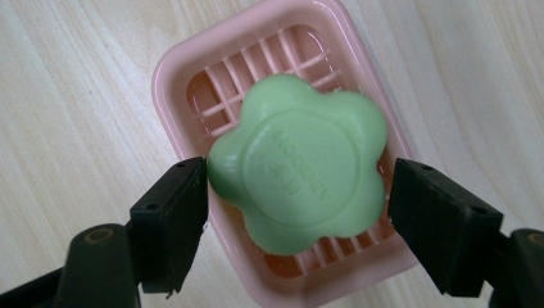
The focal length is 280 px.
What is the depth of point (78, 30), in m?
0.145
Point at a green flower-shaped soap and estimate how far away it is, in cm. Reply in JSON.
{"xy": [302, 173], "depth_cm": 9.3}
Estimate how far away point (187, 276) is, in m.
0.154
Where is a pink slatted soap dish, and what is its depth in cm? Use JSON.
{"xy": [186, 77], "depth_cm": 11.9}
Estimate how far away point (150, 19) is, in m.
0.143
